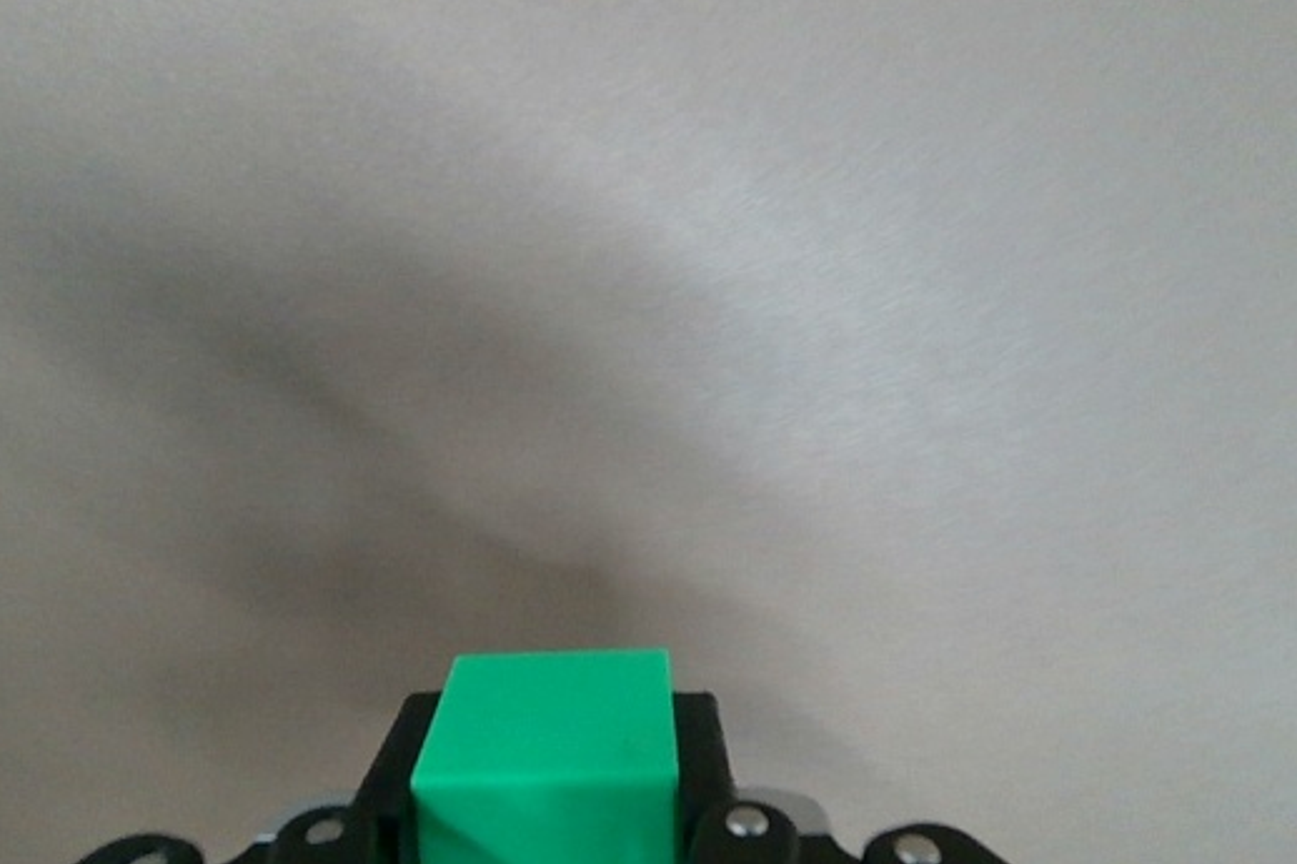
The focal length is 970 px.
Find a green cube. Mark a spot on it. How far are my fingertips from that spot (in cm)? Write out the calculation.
Where the fingertips would meet: pixel (560, 744), depth: about 16.4 cm
Green cube: pixel (547, 827), depth: about 12.8 cm
Ahead = object depth - fingertip depth = 12.8 - 16.4 = -3.6 cm
Right of the fingertips: about 0.1 cm
Down from the fingertips: about -0.2 cm
Distance = sqrt(ahead^2 + right^2 + down^2) = sqrt((-3.6)^2 + 0.1^2 + (-0.2)^2) = 3.6 cm
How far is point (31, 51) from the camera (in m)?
0.184
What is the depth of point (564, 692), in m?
0.149
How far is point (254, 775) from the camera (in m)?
0.200
